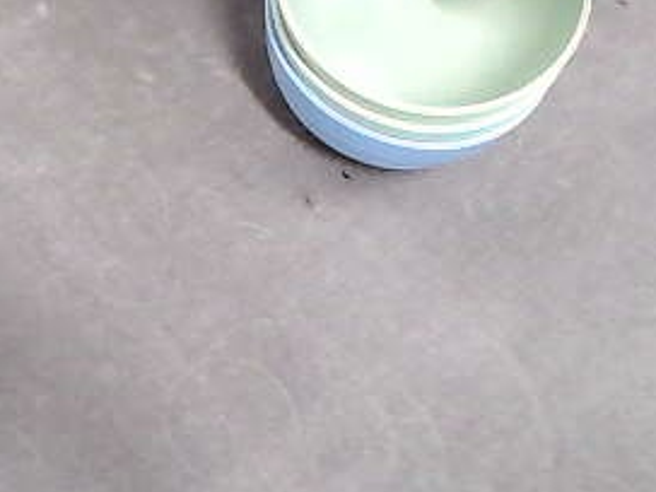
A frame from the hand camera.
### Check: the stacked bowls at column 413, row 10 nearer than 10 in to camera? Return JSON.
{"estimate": false}

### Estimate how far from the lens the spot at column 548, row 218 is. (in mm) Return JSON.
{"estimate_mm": 557}

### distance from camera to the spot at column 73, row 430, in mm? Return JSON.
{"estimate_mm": 451}

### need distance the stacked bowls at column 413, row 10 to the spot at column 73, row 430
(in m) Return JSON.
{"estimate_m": 0.268}

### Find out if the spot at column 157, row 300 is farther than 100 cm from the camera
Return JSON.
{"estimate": false}

